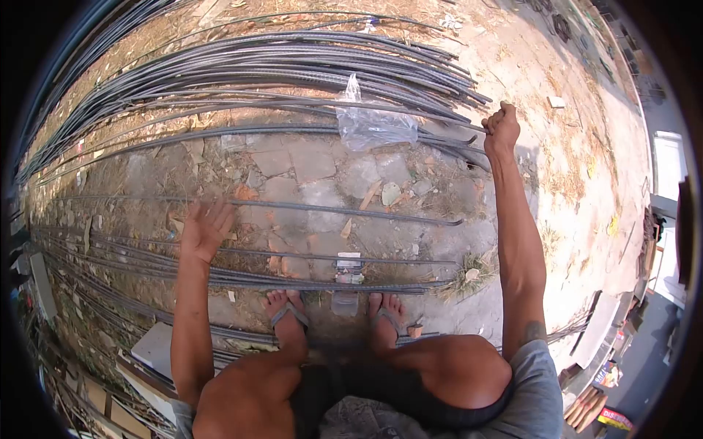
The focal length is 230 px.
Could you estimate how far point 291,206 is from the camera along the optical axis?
533 millimetres

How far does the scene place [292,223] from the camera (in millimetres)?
542

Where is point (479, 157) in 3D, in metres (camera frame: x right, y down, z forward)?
(0.379, -0.218, 0.549)

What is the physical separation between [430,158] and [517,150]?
1.172ft

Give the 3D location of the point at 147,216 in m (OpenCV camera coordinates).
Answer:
(-0.654, -0.051, 0.503)

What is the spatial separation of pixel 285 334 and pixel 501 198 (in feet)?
1.856

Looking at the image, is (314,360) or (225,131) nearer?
(225,131)

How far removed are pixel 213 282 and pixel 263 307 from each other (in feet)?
0.524

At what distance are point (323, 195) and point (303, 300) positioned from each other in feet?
0.919

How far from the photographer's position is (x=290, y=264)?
55.3cm

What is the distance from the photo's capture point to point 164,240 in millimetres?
507

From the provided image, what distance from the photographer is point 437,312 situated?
635 mm

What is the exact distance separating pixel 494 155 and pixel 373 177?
0.943ft

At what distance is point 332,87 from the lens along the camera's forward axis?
470 millimetres

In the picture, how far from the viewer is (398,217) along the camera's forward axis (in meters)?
0.563

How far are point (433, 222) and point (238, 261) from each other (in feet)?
1.758

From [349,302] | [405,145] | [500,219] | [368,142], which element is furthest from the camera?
[349,302]

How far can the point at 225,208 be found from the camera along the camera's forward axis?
1.404 feet

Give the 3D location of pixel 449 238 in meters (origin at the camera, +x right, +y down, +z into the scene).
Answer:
(0.284, 0.019, 0.594)

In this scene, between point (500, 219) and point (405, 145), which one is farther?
point (405, 145)

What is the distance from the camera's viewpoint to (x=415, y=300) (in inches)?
24.38

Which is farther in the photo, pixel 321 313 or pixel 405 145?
pixel 321 313

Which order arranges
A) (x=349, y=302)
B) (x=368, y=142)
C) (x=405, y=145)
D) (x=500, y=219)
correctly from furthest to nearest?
(x=349, y=302)
(x=405, y=145)
(x=368, y=142)
(x=500, y=219)
